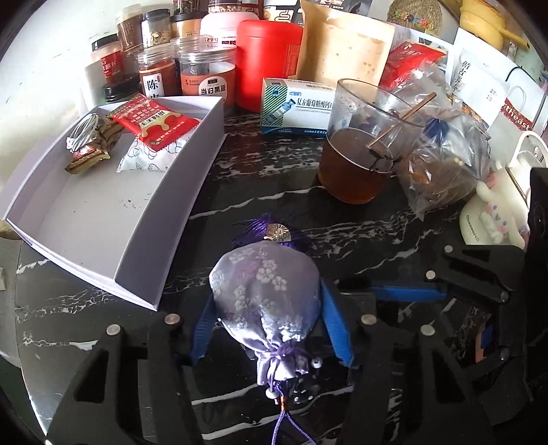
How far off is the lavender silk pouch seen at (x=264, y=301) from whoever took this picture? No need to be exact.
Looks like 9 cm.

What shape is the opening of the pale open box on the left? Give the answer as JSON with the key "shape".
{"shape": "rectangular"}

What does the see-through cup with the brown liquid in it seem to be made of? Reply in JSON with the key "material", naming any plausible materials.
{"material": "clear glass or plastic"}

How far from the camera would you say the black marble tabletop seen at (x=260, y=192) is? No need to be exact.
It's roughly 21 cm from the lens.

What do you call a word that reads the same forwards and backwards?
A palindrome

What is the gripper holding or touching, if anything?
It seems to be holding or touching a pale purple, patterned, rounded object with purple threads.

